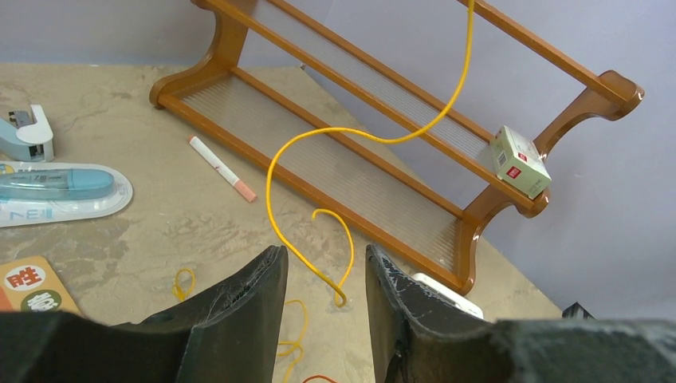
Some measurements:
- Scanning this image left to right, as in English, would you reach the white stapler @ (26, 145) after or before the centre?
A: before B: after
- A: before
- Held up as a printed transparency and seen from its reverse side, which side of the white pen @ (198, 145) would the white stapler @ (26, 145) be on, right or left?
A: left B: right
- B: right
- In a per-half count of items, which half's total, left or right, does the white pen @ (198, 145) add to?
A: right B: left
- B: left
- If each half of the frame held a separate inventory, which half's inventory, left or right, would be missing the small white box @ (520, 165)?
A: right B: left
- B: left
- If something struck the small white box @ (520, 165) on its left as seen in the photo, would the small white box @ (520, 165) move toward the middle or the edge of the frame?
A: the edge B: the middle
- A: the edge
